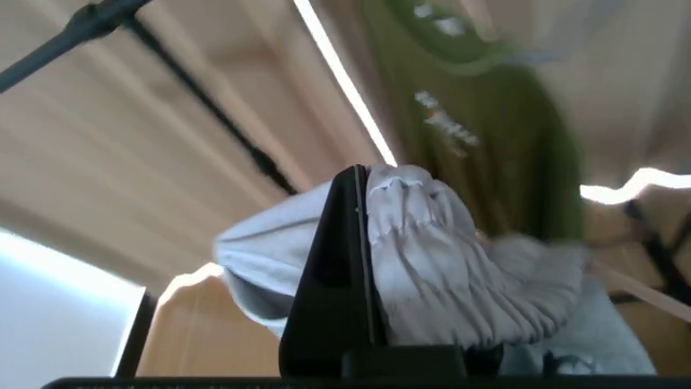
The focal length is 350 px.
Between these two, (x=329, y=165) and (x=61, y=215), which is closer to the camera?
(x=329, y=165)

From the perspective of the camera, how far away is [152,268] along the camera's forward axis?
163.8 cm

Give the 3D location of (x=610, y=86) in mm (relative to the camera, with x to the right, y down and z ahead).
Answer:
(563, -225, 738)

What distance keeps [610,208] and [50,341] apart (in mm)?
1988

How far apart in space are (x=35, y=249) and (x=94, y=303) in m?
0.312

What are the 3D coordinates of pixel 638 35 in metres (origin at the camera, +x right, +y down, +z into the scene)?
(0.544, -0.292, 0.646)

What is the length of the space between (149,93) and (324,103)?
1.311 ft

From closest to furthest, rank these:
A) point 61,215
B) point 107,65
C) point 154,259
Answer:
point 107,65 < point 61,215 < point 154,259

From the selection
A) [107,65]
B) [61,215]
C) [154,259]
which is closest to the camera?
[107,65]

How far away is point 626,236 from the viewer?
3.378 ft

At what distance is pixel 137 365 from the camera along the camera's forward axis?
5.139ft

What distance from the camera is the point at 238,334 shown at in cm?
146.0

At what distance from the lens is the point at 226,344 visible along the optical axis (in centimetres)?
146.1

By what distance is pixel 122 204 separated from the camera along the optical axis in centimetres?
119.0

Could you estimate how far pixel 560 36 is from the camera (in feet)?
2.150

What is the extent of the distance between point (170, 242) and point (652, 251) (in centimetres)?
162.4

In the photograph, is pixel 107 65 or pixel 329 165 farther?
pixel 329 165

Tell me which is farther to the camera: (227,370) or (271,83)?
(227,370)

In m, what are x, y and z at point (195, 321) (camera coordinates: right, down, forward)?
(-0.673, 0.583, 1.593)

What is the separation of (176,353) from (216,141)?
112.6 cm

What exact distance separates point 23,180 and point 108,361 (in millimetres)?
825

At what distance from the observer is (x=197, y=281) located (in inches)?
67.70

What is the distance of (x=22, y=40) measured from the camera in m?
0.708
